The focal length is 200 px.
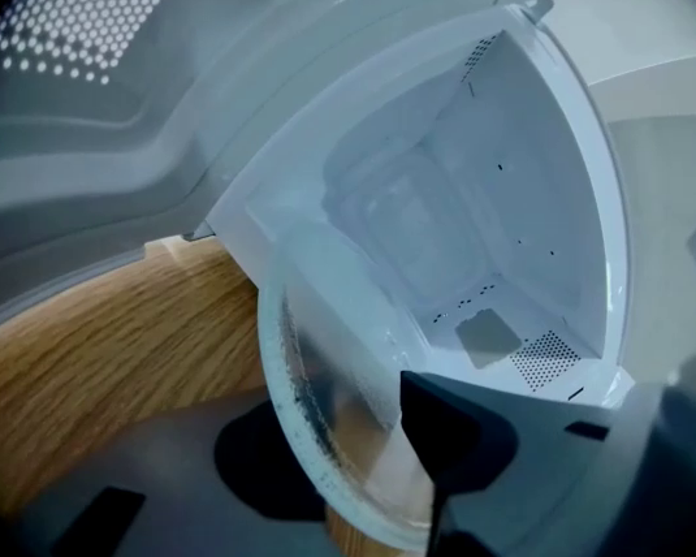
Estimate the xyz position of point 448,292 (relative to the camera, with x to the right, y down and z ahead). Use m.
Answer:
(0.187, 0.026, 0.339)

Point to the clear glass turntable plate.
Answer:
[323,361]

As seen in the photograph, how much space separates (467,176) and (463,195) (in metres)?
0.043

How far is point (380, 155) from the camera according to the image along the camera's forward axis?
249 mm

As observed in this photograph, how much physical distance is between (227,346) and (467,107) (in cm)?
25.3

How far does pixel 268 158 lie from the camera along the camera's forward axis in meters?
0.083

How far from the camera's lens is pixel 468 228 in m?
0.289

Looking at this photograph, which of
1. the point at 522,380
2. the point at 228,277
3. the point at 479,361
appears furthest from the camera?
the point at 479,361

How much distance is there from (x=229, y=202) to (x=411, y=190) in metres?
0.277

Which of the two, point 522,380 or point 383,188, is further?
point 383,188

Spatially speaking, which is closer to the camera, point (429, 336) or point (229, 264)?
point (229, 264)

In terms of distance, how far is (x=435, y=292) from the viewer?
345mm

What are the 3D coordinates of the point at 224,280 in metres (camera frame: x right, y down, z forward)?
(-0.079, 0.001, 0.115)

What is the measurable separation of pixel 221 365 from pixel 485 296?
0.366 metres

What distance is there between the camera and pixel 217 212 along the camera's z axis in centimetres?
9.2

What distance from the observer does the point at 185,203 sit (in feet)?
0.228

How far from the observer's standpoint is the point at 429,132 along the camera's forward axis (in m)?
0.207

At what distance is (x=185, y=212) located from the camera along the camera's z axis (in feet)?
0.243
